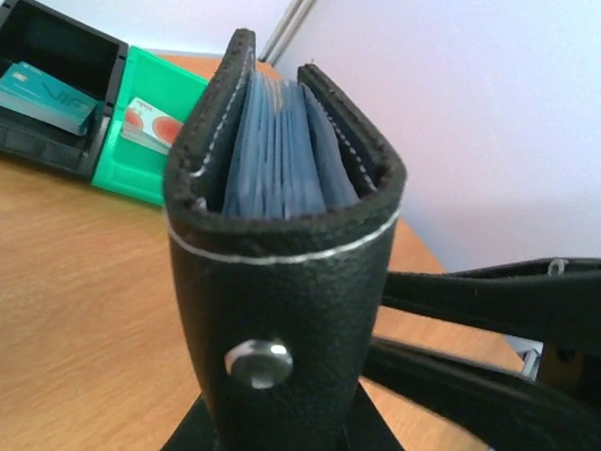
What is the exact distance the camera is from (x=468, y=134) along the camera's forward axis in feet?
2.34

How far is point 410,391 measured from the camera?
0.10 meters

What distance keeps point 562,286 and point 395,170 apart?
0.195ft

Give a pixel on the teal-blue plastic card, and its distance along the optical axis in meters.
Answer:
(41, 92), 0.456 meters

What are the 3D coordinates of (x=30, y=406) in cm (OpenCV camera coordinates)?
(-18.7, 12.5, 29.5)

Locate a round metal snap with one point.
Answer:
[259,360]

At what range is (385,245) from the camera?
4.8 cm

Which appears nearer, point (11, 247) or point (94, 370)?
point (94, 370)

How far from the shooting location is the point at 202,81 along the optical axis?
1.768 ft

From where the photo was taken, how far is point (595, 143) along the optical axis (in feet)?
2.04

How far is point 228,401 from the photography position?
0.176 feet

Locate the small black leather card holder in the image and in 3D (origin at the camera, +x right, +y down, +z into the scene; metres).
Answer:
(285,292), at (-0.002, 0.007, 0.045)

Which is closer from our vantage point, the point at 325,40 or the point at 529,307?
the point at 529,307

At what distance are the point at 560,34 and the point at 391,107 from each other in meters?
0.26

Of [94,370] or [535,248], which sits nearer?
[94,370]

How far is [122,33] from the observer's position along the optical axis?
63.2 cm

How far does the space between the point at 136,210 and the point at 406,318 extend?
0.37 m

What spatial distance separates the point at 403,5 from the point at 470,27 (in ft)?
0.39

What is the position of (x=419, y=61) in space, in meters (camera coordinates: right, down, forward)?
(0.194, -0.266, 0.734)

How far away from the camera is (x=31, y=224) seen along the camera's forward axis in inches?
14.95

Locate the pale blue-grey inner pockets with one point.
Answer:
[280,161]
